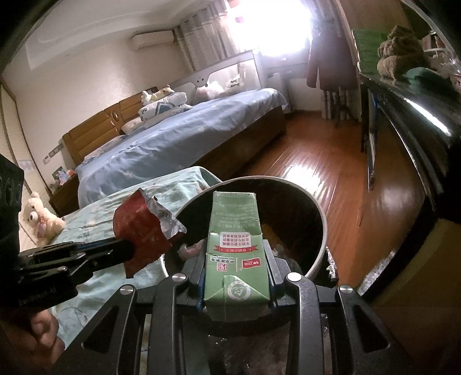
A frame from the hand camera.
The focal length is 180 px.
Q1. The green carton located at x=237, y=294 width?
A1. About 3.1 cm.

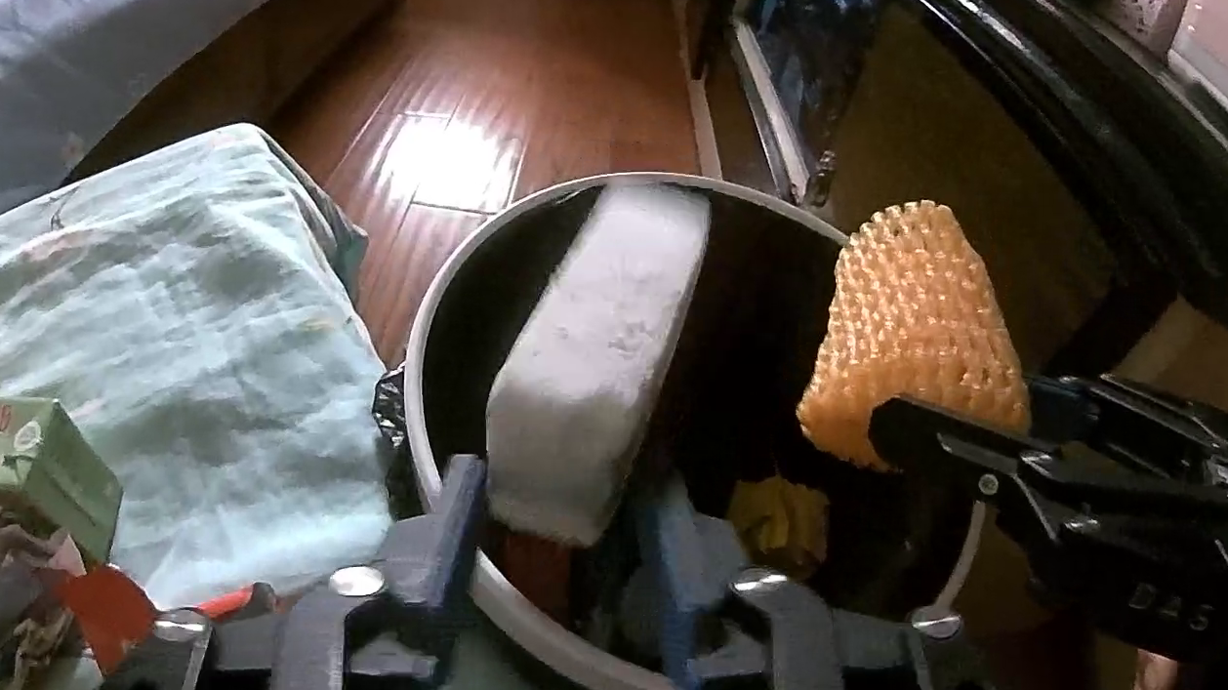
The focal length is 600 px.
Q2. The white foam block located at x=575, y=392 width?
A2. About 3.0 cm.

